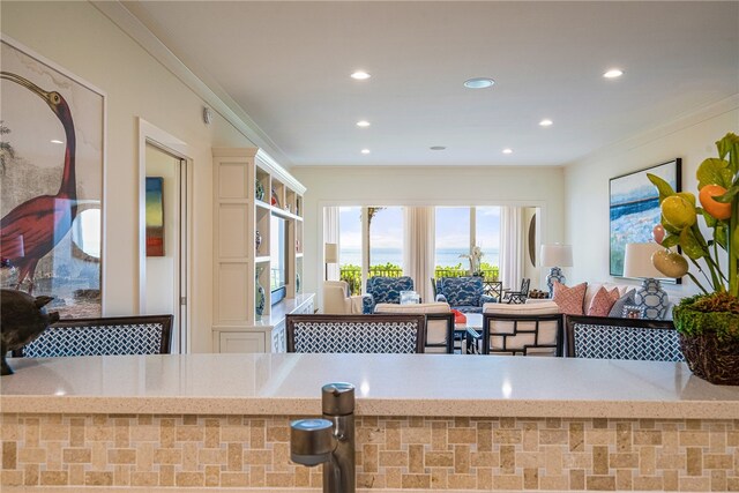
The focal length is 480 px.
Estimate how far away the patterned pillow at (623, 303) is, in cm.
488.7
